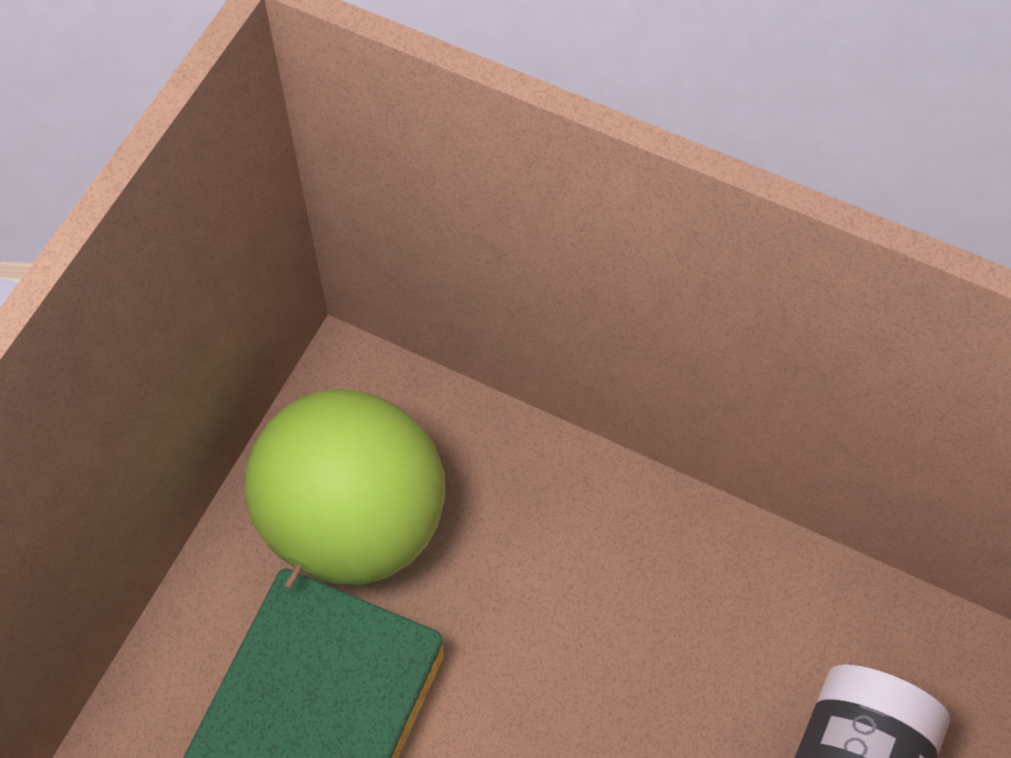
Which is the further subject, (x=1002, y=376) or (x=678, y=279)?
(x=678, y=279)

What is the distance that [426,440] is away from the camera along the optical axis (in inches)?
22.90

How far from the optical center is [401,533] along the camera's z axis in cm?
56.5

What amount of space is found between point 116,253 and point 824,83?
27.89 inches

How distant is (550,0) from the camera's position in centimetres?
98.8

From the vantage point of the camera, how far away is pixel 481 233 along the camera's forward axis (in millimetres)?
544

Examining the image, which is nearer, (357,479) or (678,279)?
(678,279)

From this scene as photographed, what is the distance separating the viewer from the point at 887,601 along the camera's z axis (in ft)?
2.021

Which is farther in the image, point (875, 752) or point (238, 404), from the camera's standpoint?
point (238, 404)

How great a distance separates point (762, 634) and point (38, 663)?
28.7cm

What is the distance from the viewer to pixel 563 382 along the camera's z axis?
61.9 centimetres

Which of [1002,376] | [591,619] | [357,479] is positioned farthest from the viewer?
[591,619]

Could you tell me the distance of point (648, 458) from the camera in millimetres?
643

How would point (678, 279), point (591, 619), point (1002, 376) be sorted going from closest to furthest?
1. point (1002, 376)
2. point (678, 279)
3. point (591, 619)

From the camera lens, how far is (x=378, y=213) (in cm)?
56.8

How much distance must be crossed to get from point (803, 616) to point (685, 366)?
130 millimetres

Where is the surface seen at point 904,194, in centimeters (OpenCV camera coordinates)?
(31.9, -14.7, 116.8)

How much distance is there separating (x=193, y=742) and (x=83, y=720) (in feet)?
0.192

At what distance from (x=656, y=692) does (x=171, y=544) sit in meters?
0.209

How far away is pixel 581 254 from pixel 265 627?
19.7cm

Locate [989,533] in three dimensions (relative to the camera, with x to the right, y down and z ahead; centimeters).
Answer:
(18.5, 5.9, 55.8)

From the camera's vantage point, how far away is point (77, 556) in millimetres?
525

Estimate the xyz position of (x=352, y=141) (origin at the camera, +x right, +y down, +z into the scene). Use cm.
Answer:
(-5.5, -8.6, 53.1)
